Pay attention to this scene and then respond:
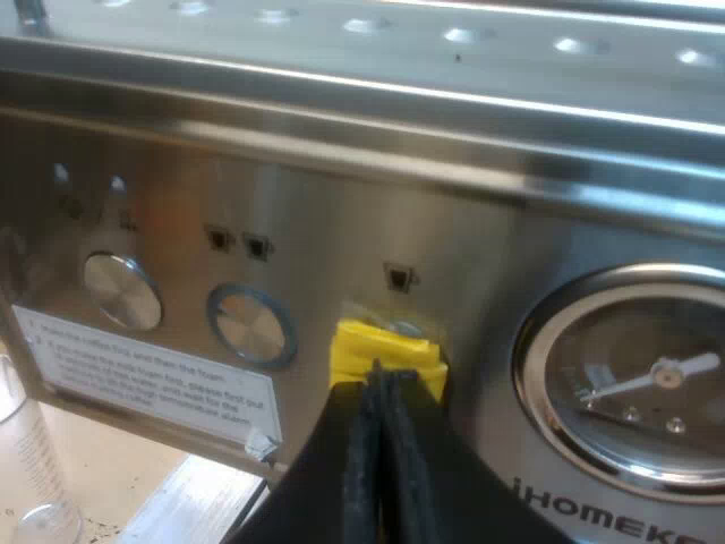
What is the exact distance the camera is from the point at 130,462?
450 millimetres

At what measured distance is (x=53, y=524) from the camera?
1.318 feet

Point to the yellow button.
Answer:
(385, 346)

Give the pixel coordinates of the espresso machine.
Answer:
(339,171)
